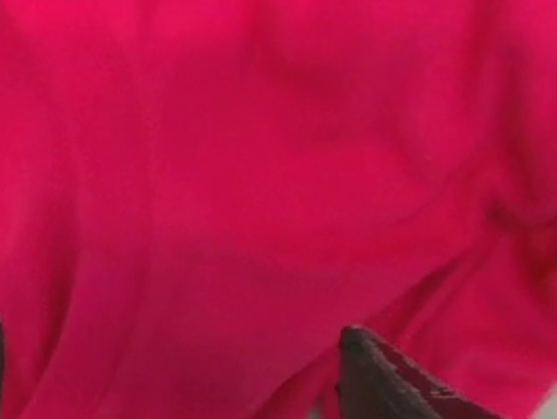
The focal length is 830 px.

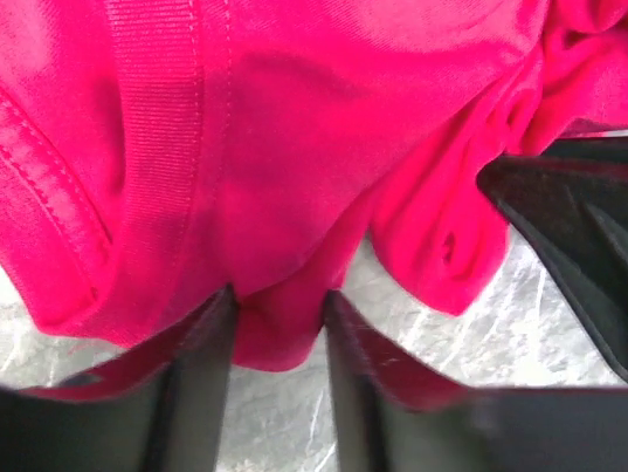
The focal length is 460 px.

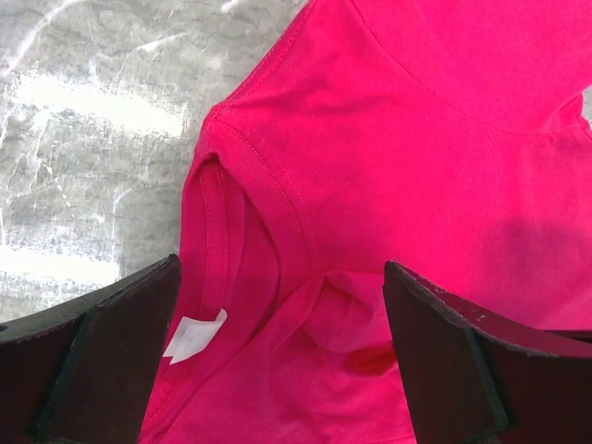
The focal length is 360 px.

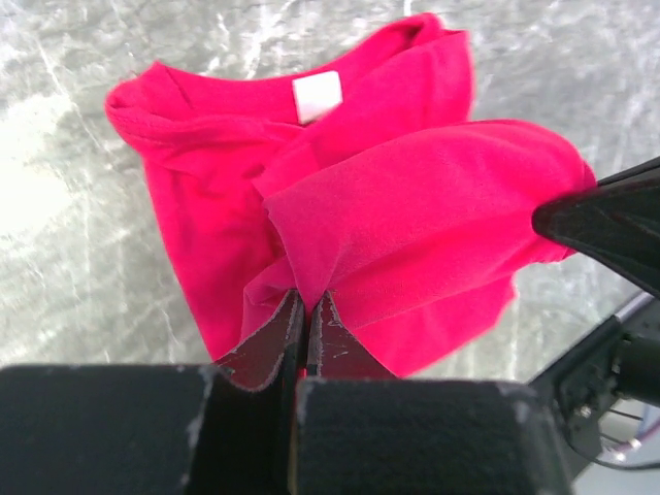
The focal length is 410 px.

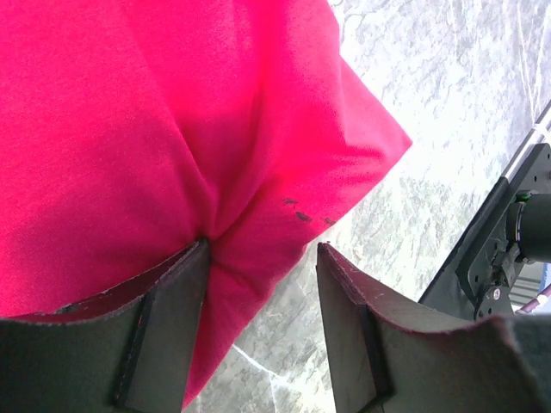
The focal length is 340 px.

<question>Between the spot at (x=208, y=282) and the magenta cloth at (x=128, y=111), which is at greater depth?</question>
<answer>spot at (x=208, y=282)</answer>
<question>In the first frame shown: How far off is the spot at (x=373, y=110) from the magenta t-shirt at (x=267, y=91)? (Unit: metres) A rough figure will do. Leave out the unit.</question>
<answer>0.03</answer>
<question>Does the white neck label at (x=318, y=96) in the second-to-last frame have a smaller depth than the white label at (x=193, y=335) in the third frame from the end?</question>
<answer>no</answer>
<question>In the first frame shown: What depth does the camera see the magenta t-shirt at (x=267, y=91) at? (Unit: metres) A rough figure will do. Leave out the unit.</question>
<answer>0.22</answer>
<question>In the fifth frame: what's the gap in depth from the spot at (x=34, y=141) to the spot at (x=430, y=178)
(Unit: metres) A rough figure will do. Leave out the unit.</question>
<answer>0.14</answer>
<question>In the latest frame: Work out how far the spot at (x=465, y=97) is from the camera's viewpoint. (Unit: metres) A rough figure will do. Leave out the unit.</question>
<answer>0.28</answer>
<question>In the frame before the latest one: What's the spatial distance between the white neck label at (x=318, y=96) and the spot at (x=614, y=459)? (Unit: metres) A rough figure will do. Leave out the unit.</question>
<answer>0.49</answer>
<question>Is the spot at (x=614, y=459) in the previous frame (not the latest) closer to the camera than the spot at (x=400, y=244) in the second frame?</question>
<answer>no</answer>
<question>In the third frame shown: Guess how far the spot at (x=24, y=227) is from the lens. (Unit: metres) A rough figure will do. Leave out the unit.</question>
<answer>0.17</answer>
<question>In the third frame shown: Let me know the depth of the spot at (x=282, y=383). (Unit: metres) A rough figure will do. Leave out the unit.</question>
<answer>0.21</answer>
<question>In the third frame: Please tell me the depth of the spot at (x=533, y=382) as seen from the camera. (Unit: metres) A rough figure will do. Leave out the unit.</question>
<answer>0.05</answer>
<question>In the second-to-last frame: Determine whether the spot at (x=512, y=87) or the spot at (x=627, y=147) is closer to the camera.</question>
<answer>spot at (x=512, y=87)</answer>
